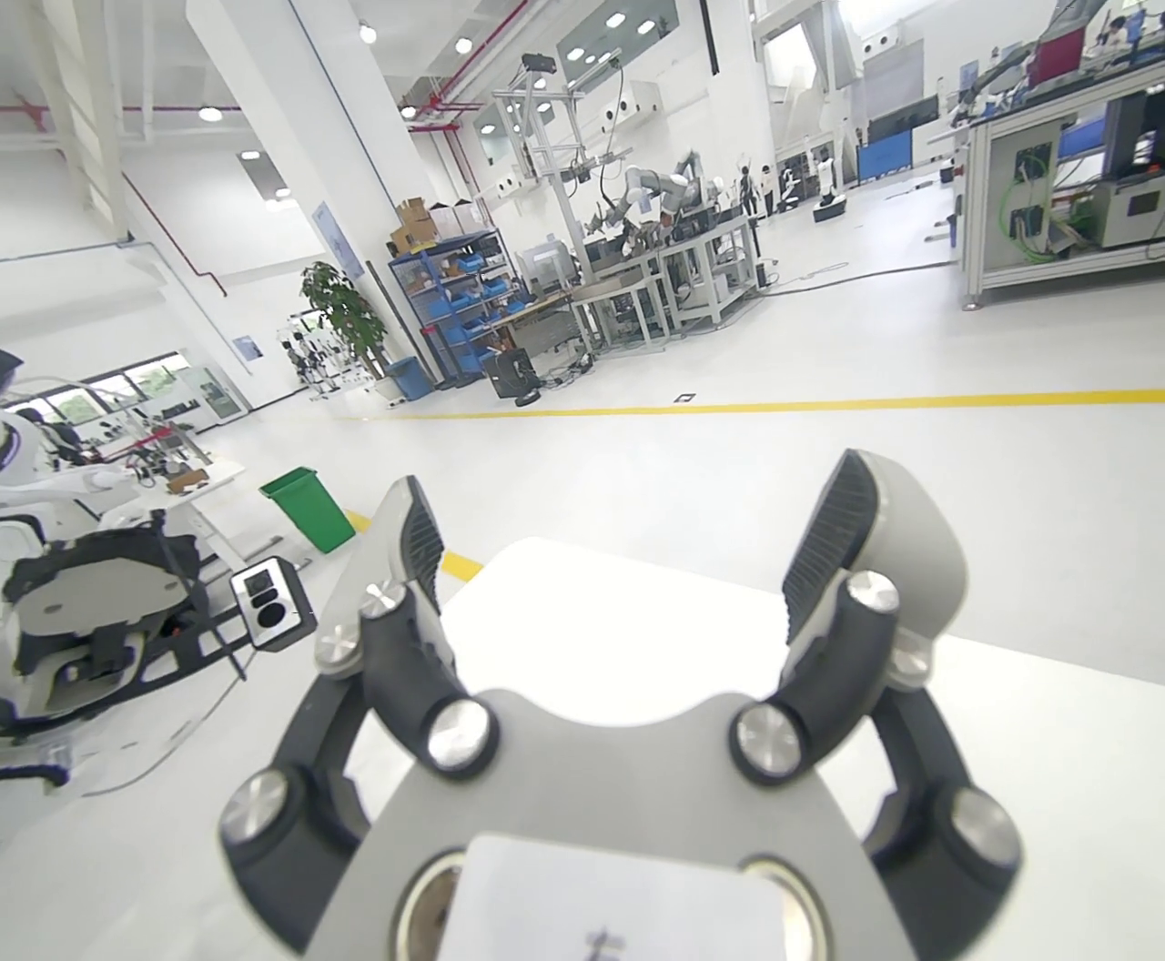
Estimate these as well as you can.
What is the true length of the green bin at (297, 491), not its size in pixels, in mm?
495 mm
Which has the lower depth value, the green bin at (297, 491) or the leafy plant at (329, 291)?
The green bin
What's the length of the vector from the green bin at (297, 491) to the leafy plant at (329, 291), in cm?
361.1 cm
